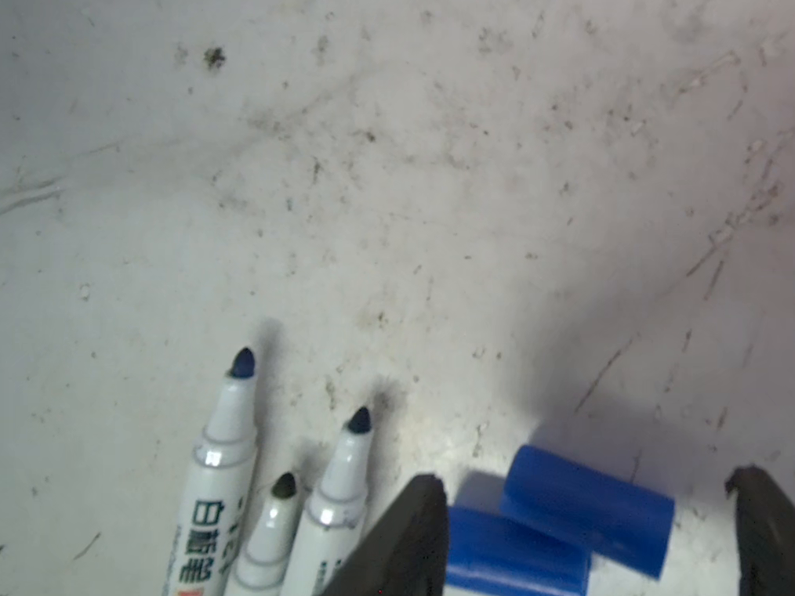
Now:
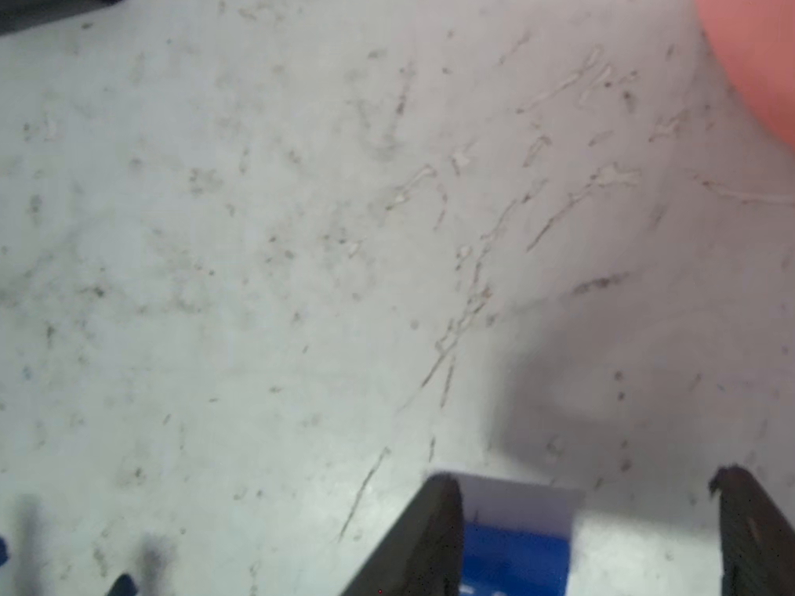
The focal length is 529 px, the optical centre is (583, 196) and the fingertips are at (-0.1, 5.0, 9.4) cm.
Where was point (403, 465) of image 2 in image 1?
[653, 351]
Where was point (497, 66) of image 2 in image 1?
out of view
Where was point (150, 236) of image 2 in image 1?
[430, 89]
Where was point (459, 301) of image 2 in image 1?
[742, 196]
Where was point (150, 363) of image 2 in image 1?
[410, 212]
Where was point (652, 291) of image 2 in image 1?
out of view
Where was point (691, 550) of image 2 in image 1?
out of view
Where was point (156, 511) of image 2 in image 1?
[393, 356]
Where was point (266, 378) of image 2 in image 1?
[525, 244]
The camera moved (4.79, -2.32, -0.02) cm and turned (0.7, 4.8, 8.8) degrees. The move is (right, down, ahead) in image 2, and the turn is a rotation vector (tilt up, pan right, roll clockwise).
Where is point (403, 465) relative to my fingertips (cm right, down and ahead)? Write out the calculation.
Same point in image 1: (653, 351)
Lens distortion: small
Corrected for the turn = (653, 351) rotated by (-0.7, -4.8, -8.8) degrees = (632, 347)
Disparity in x = 632 - 403 = 229 px
Pixels from centre = 632 - 583 = 49 px
Depth = (focal length * move right - pixels from centre * move ahead) / disparity = (529 * 4.79 - 49 * (-0.02)) / 229 = (2533.91 - (-0.98)) / 229 = 2534.89 / 229 = 11.1 cm
Right of the camera ~ -3.7 cm
Down from the camera ~ 5.3 cm
Offset = (right, down, depth) - fingertips = (-3.7, 5.3, 11.1) - (-0.1, 5.0, 9.4) = (-3.6, 0.3, 1.7) cm
Is that point where the fingertips would close? maybe
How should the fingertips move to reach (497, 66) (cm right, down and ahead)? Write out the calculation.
Same point in image 1: out of view, so can't triangulate
Depth ~ 10.5 cm
Right of the camera ~ -1.7 cm
Down from the camera ~ -2.4 cm
Offset = (right, down, depth) - fingertips = (-1.7, -2.4, 10.5) - (-0.1, 5.0, 9.4) = (-1.6, -7.4, 1.1) cm
Is that point where the fingertips would close? no
